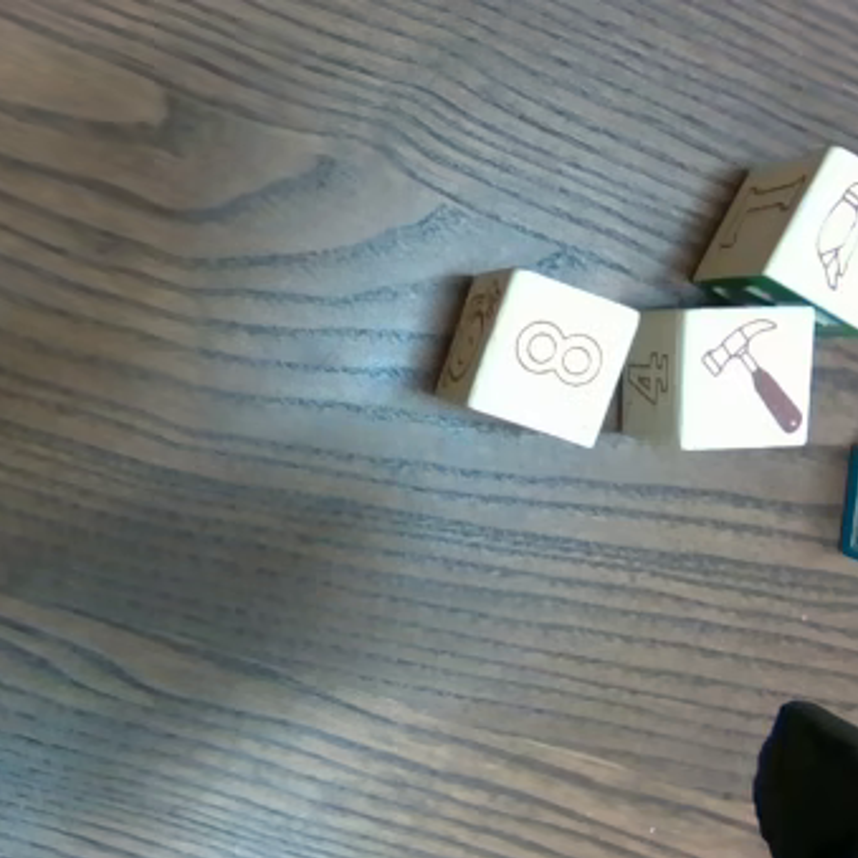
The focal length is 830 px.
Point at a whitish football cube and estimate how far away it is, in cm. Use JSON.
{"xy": [545, 337], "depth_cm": 17.1}
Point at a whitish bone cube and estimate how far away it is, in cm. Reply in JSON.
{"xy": [717, 368], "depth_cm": 17.8}
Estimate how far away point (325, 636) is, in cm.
20.7
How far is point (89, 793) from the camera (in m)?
0.206
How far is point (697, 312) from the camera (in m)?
0.176
